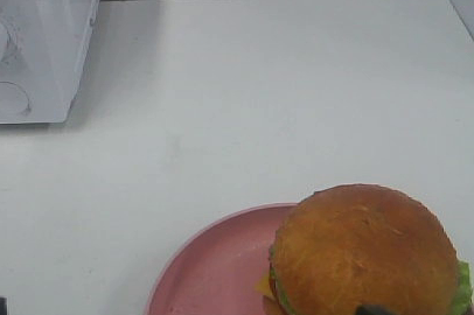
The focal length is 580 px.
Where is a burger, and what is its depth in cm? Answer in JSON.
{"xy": [356, 245], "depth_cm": 30.3}
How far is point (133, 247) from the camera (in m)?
0.432
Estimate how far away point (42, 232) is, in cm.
45.0
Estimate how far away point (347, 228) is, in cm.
31.0
